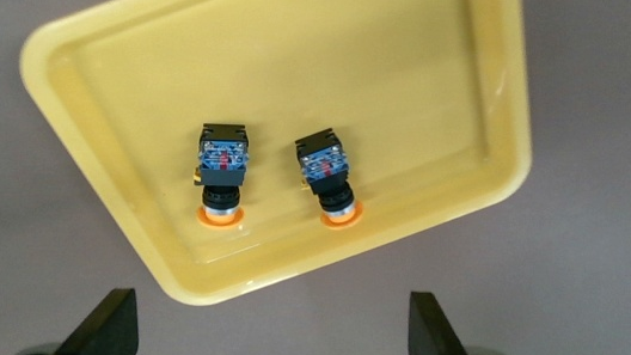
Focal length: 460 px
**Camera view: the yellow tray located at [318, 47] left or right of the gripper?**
Right

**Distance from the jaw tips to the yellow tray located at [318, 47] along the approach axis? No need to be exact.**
19 centimetres

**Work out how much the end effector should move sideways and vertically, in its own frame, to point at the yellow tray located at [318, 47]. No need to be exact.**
2 centimetres right, then 10 centimetres up

